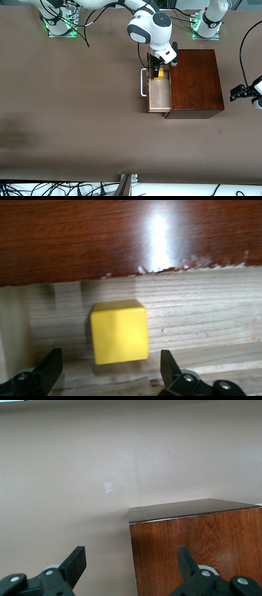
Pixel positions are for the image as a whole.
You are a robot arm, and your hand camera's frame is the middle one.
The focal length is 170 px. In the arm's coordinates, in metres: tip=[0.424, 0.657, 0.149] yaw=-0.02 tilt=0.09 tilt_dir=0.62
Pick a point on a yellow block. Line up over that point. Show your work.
Yellow block: at (119, 330)
Going straight down, the gripper lands at: (113, 353)
Offset right in the picture ≈ 0.006 m
Offset up in the picture ≈ 0.026 m
Picture right, in the arm's axes = (cos(yaw), sin(yaw)) = (cos(-0.02), sin(-0.02)) = (1.000, -0.020)
Picture up, in the arm's axes = (-sin(yaw), cos(yaw)) = (0.020, 1.000)
Move = offset right × picture right + offset up × picture up = 0.006 × (1.000, -0.020) + 0.026 × (0.020, 1.000) = (0.007, 0.026) m
New position = tip + move = (0.424, 0.657) + (0.007, 0.026) = (0.431, 0.683) m
Length of the move = √(0.007² + 0.026²) = 0.027 m
Lined up to begin with (within 0.02 m)? 0.027 ≥ 0.02, so no
